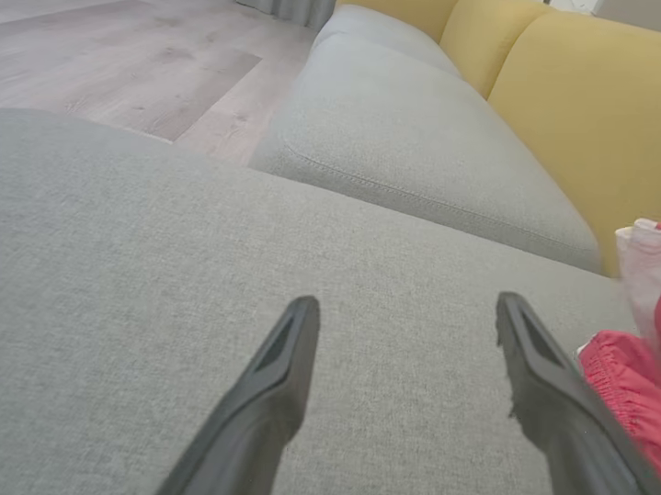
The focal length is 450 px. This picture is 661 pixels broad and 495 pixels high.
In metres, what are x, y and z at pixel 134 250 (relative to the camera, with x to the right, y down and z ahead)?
(-0.114, 0.002, 0.287)

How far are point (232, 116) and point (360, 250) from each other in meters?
1.329

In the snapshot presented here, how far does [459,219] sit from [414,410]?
0.433 metres

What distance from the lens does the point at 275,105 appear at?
178.4 centimetres

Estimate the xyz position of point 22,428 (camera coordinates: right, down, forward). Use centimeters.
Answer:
(-11.8, 7.0, 18.6)

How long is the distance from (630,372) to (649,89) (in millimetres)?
736

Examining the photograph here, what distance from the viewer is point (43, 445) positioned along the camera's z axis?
0.181 meters

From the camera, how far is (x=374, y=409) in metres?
0.227

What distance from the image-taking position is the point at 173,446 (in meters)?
0.191

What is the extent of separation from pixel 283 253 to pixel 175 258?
2.71 inches

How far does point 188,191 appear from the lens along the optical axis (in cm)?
36.5

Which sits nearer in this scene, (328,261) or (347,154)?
(328,261)

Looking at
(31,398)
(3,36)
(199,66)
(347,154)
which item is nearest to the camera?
(31,398)

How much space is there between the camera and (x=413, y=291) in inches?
12.59

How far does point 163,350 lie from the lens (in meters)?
0.229

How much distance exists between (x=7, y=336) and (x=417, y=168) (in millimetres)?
522

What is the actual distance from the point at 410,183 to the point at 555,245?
24.2cm

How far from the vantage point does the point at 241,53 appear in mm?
2265

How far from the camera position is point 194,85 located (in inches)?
66.50

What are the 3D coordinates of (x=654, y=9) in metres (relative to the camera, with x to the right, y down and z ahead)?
(0.979, -0.736, 1.242)

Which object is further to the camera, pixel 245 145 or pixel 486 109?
pixel 245 145

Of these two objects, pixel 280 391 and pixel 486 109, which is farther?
pixel 486 109

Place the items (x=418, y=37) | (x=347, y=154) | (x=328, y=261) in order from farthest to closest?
(x=418, y=37), (x=347, y=154), (x=328, y=261)
